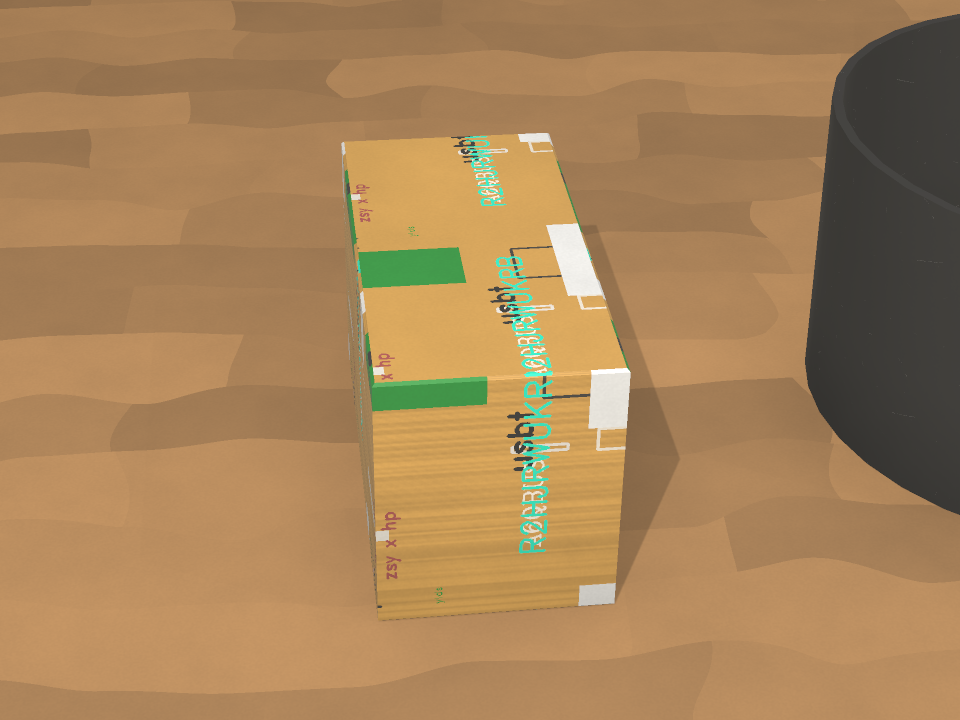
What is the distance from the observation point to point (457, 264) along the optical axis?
1.576ft

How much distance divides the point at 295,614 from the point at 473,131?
0.30 meters

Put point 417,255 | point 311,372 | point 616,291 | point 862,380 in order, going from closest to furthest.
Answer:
point 417,255 → point 862,380 → point 311,372 → point 616,291

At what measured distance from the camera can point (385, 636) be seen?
47.0cm

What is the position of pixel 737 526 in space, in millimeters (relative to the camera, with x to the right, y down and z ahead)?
(74, 48, 511)

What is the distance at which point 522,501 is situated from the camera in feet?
1.50

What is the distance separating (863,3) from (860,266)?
363 mm

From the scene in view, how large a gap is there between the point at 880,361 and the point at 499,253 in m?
0.12

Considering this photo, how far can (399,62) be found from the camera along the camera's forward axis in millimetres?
777

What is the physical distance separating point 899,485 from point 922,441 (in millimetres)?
20

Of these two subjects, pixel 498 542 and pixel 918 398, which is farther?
pixel 918 398

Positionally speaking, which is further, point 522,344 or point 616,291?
point 616,291

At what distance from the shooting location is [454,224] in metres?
0.50

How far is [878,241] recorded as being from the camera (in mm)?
501

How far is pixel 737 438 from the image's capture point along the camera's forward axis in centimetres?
54.7

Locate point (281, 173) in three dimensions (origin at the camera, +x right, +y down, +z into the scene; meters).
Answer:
(-0.077, -0.073, 0.689)

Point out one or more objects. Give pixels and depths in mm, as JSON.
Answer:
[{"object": "box", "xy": [481, 378], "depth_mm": 435}]

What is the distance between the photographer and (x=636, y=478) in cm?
52.9
